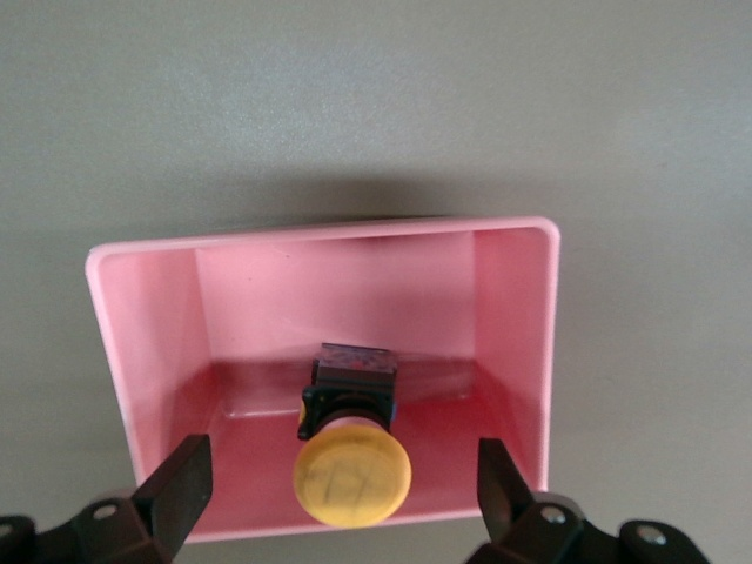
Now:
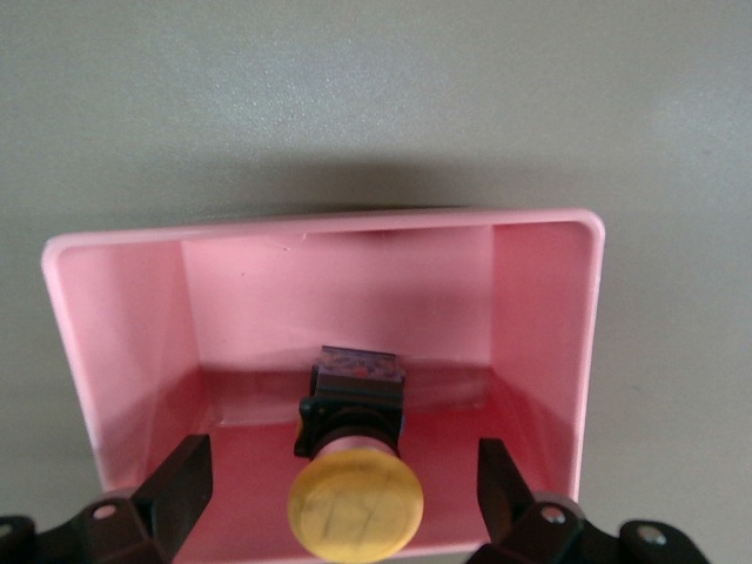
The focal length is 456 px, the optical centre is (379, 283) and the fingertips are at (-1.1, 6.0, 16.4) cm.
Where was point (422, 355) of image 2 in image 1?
[412, 350]
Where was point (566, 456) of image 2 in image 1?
[538, 439]
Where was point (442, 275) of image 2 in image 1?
[429, 277]
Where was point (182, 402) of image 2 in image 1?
[197, 396]
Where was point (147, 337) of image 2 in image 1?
[169, 336]
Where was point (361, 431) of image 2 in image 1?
[356, 413]
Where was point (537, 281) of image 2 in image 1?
[509, 281]
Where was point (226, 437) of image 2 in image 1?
[235, 427]
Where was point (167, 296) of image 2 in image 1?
[184, 299]
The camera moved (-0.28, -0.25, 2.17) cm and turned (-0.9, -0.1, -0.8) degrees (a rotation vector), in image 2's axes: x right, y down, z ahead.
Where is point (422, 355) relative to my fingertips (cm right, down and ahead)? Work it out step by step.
Same point in image 1: (412, 350)
Lens distortion: small
Without the rotation = (412, 350) rotated by (0.9, 0.1, 0.8) degrees = (412, 343)
Disparity in y = 343 - 355 = -12 px
Pixels from centre = 343 - 283 = 60 px
Depth = (focal length * move down - pixels from centre * move ahead) / disparity = (456 * (-0.25) - 60 * 2.17) / (-12) = (-114 - 130.2) / (-12) = -244.2 / (-12) = 20.3 cm
Right of the camera = (x - centre x) * depth / focal length = (422 - 379) * 20.3 / 456 = 1.9 cm
Down from the camera = (y - centre y) * depth / focal length = (355 - 283) * 20.3 / 456 = 3.2 cm
From the fingertips = (right, down, depth) - fingertips = (1.9, 3.2, 20.3) - (-1.1, 6.0, 16.4) = (3.0, -2.8, 3.9) cm
Between the fingers? no
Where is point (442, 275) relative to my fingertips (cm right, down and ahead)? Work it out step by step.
Same point in image 1: (429, 277)
Lens distortion: small
Without the rotation = (429, 277) rotated by (0.9, 0.1, 0.8) degrees = (430, 271)
Disparity in x = 430 - 442 = -12 px
Pixels from centre = 430 - 379 = 51 px
Depth = (focal length * move right - pixels from centre * move ahead) / disparity = (456 * (-0.28) - 51 * 2.17) / (-12) = (-127.68 - 110.67) / (-12) = -238.35 / (-12) = 19.9 cm
Right of the camera = (x - centre x) * depth / focal length = (442 - 379) * 19.9 / 456 = 2.7 cm
Down from the camera = (y - centre y) * depth / focal length = (275 - 283) * 19.9 / 456 = -0.3 cm
From the fingertips = (right, down, depth) - fingertips = (2.7, -0.3, 19.9) - (-1.1, 6.0, 16.4) = (3.8, -6.3, 3.5) cm
Between the fingers? no
